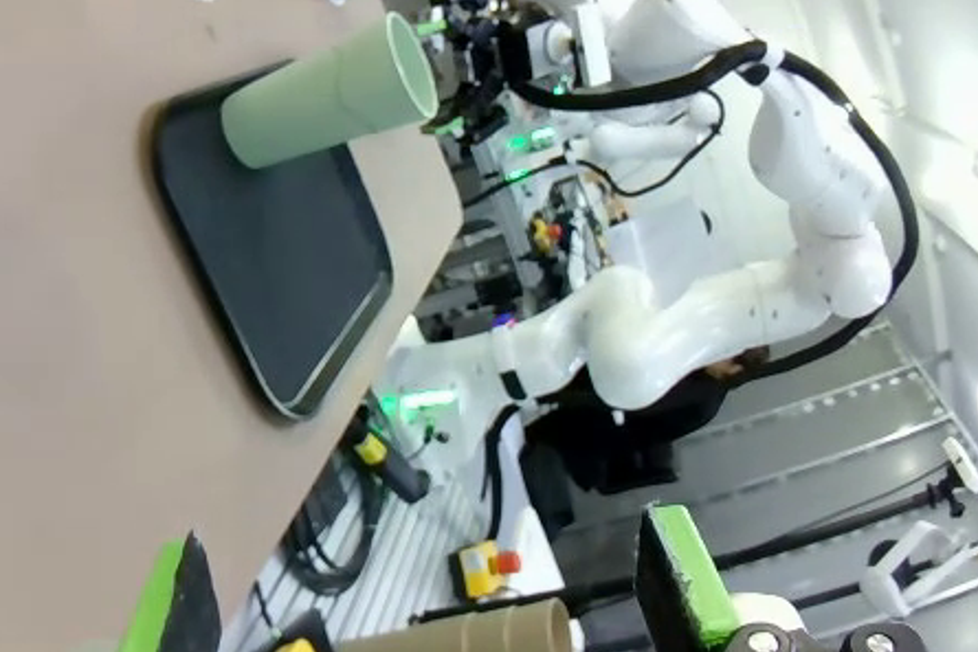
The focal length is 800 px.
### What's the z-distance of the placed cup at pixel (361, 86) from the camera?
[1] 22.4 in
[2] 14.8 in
1

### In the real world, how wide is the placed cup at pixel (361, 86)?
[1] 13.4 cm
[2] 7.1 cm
2

